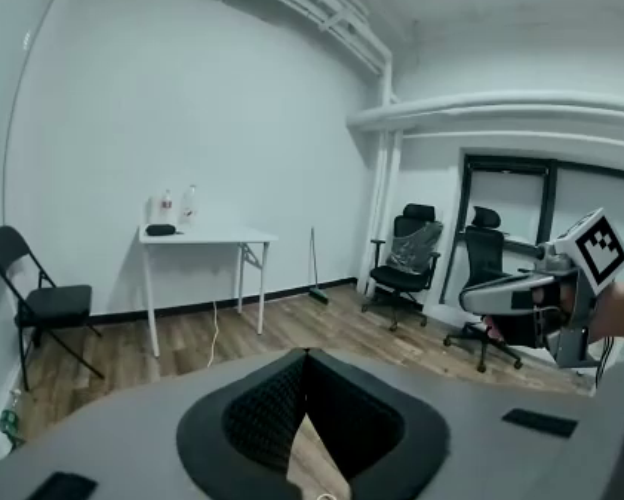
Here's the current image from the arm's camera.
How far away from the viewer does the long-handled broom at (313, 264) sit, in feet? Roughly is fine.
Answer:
9 ft
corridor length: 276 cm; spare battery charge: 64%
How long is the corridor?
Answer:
The corridor is 276 cm long.
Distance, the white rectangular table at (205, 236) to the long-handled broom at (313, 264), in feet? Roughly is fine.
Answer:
5 ft
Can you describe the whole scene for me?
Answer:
You are looking into a plain room with pale walls, a wood-look floor and white pipes running along the wall and ceiling. A white table with bottles and a dark pouch on it stands against the wall, with a black folding chair to its left and two black office chairs to its right. Dark gripper jaws fill the bottom of the view, and a hand-held device with a square black-and-white marker is at the right.
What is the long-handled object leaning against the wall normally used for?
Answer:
Sweeping the floor
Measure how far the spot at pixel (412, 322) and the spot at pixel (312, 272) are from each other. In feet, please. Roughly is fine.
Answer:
4 ft
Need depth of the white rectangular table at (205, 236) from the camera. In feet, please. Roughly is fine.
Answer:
4 ft
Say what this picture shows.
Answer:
It shows a sparsely furnished room with a white table, black chairs and a wooden floor, with gripper jaws in the foreground and a device carrying a black-and-white marker on the right.
